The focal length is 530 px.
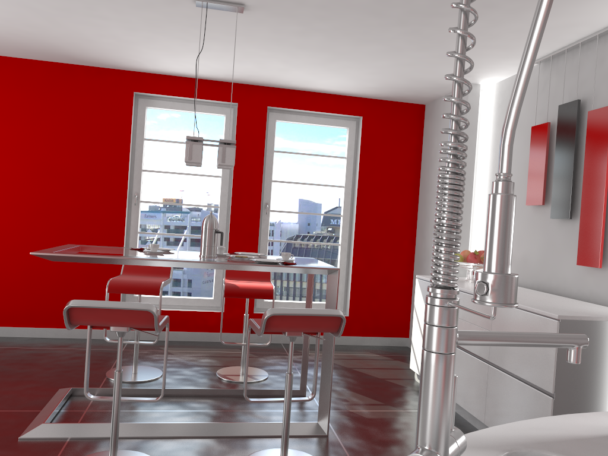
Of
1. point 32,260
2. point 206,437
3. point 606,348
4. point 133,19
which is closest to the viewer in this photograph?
point 606,348

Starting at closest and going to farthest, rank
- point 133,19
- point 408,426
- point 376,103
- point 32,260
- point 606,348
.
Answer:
1. point 606,348
2. point 408,426
3. point 133,19
4. point 32,260
5. point 376,103

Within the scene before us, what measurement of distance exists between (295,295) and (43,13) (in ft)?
11.1

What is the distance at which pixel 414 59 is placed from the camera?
417 centimetres

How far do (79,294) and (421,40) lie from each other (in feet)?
12.5

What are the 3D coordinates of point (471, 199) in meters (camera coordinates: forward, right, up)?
(4.74, 1.50, 0.25)

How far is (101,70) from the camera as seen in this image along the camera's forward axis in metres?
5.03

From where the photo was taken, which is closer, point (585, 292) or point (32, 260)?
point (585, 292)

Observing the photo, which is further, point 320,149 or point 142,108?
point 320,149

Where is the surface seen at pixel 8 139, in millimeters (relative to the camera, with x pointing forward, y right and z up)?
(4888, -2748, 824)

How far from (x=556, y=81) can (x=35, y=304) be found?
485 centimetres

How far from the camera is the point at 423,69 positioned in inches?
174

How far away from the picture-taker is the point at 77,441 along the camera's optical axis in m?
2.83

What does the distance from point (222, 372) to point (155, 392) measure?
705 millimetres

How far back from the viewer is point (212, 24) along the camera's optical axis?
3.70 meters

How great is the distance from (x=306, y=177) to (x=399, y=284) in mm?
1519

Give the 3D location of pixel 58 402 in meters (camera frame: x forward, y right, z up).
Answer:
(3.24, -1.51, -1.07)

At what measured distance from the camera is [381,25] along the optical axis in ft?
11.5

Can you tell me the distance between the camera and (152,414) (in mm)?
3275

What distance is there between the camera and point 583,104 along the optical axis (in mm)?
3539

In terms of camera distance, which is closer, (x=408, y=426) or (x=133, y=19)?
(x=408, y=426)

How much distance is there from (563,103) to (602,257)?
117 cm

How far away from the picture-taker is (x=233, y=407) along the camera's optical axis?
3492 mm
